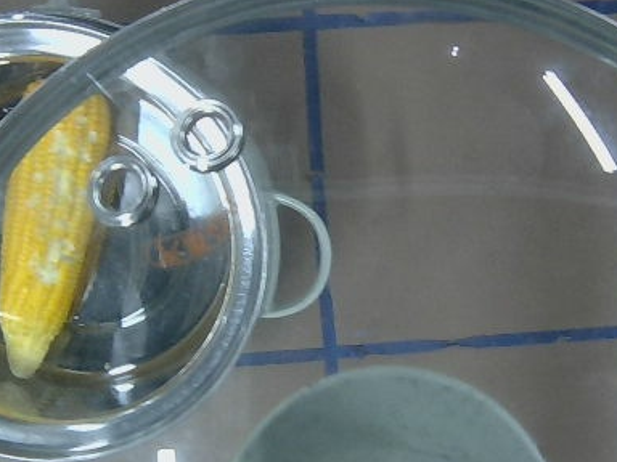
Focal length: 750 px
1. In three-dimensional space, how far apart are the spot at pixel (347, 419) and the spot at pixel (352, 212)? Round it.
39 centimetres
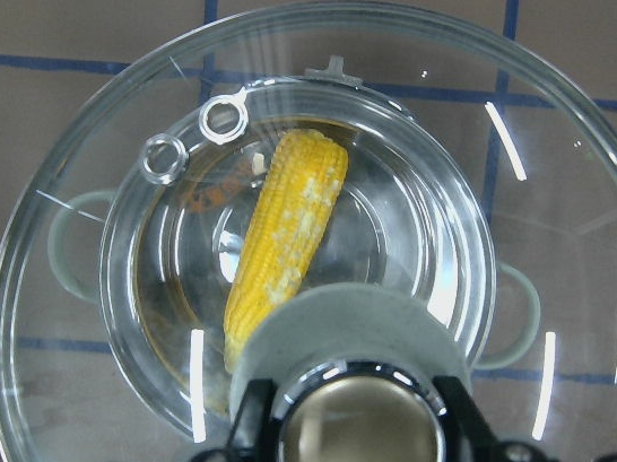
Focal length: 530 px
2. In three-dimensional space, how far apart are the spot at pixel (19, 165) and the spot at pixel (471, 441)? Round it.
43 centimetres
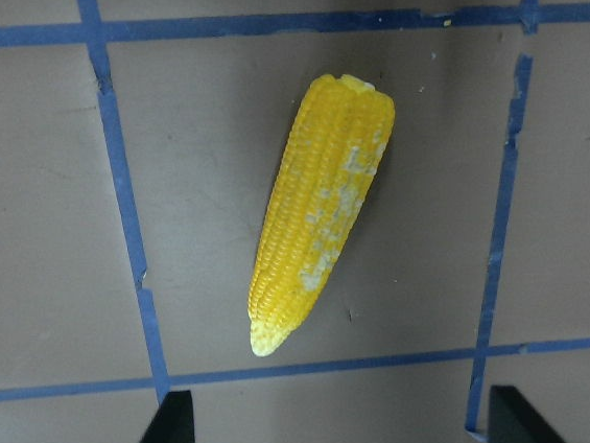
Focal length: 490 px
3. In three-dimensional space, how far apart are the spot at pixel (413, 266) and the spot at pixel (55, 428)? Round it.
31 centimetres
